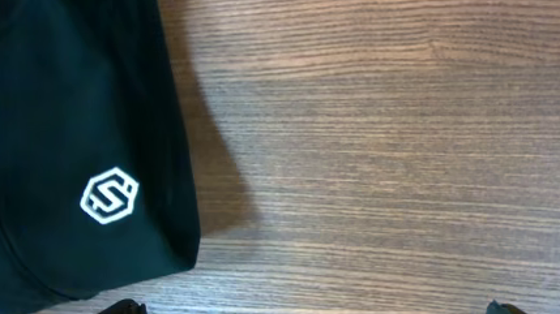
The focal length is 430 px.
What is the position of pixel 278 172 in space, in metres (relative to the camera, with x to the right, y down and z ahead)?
(0.000, 0.008, 0.219)

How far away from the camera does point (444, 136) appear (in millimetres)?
200

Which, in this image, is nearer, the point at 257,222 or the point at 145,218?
the point at 145,218

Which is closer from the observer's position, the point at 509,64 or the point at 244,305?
the point at 509,64

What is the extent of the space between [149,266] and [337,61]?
133 mm

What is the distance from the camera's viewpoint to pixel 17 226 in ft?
0.65

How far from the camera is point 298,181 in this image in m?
0.22

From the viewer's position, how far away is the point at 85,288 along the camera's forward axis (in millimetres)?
201

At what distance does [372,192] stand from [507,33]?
10.0 cm

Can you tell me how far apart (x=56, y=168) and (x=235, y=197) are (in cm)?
8.3

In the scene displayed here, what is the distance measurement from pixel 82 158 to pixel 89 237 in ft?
0.12

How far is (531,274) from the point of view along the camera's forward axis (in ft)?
0.61

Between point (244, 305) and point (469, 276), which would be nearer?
point (469, 276)

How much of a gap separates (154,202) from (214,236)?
0.139 ft

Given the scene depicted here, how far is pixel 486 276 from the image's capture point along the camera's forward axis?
0.19m

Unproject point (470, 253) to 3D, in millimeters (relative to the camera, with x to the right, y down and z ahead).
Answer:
(91, 46, 194)

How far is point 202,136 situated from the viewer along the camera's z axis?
231mm

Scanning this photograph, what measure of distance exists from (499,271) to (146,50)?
205 mm

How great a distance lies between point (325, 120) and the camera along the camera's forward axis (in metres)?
0.21

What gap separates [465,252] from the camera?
0.20m

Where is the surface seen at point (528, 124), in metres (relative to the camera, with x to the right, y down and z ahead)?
(0.118, -0.016, 0.191)
